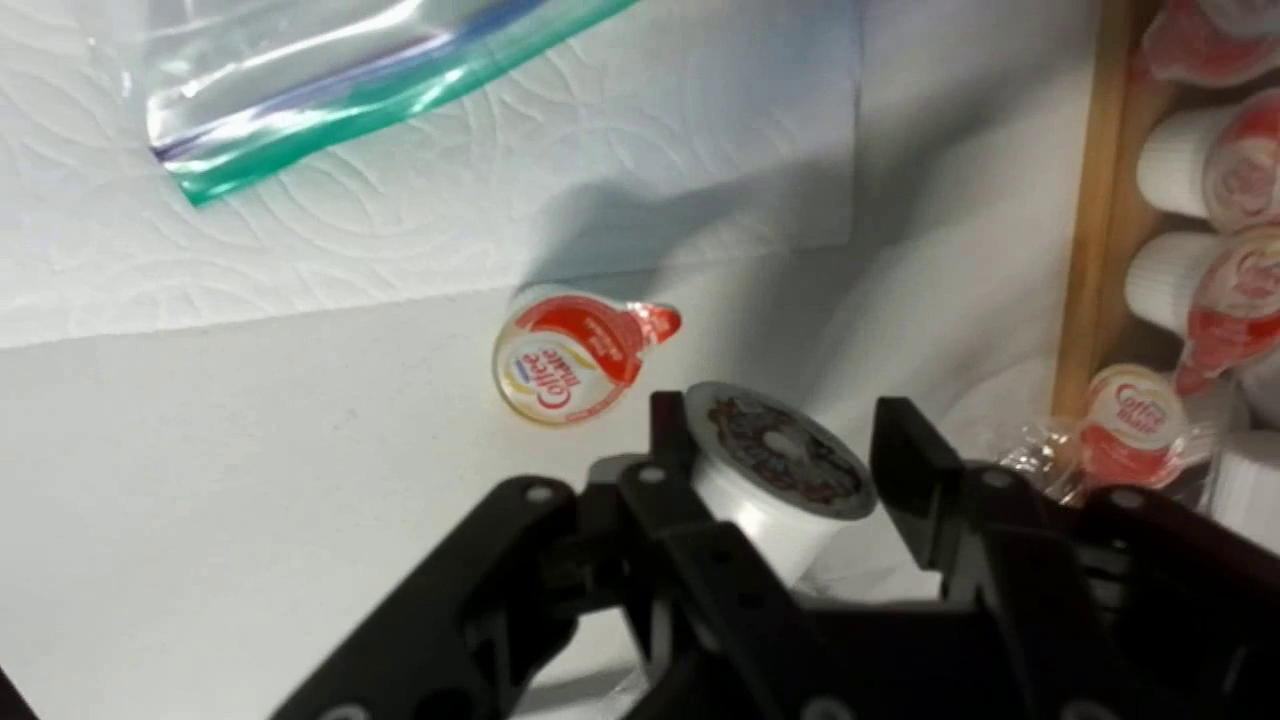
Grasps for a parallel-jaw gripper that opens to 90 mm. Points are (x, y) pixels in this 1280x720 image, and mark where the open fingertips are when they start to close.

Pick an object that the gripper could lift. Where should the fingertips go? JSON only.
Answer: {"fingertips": [[582, 437], [593, 239]]}

